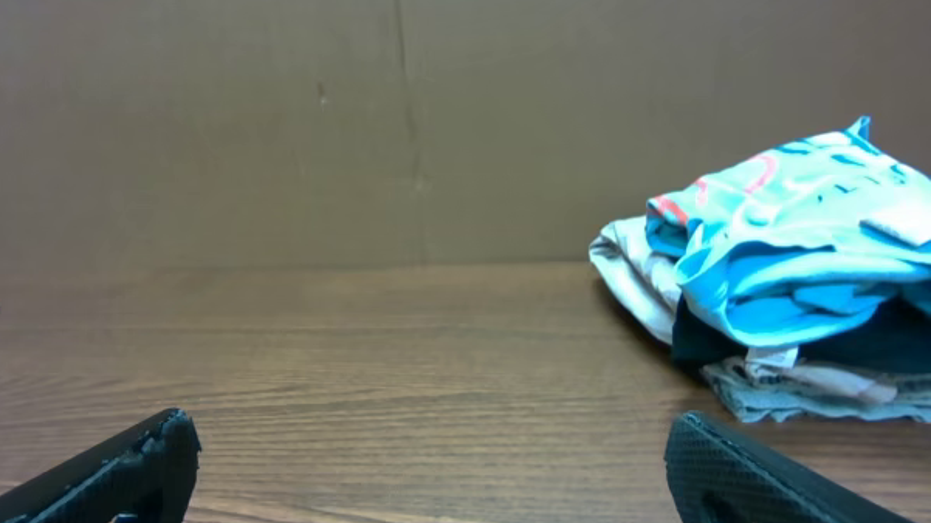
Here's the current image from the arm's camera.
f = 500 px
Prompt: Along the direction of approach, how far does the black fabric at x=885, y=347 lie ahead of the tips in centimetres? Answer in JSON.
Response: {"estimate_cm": 17.2}

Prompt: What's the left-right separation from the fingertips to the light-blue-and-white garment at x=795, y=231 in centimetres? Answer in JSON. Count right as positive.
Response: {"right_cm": 21.5}

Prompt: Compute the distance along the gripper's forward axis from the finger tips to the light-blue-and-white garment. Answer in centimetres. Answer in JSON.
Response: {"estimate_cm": 20.4}

